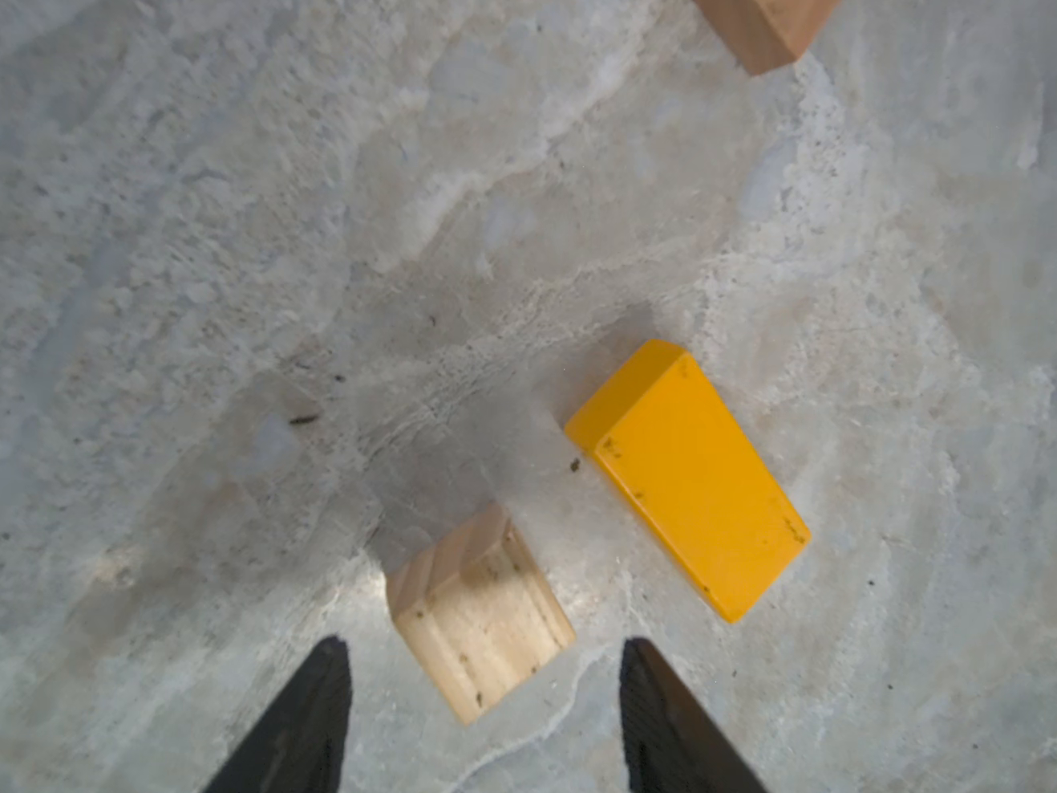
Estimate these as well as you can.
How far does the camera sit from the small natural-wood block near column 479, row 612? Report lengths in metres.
roughly 0.107 m
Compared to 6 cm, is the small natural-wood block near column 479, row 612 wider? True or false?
false
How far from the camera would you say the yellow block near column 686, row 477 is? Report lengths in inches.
roughly 4.5 in
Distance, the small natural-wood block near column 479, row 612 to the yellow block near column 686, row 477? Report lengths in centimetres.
roughly 5.0 cm
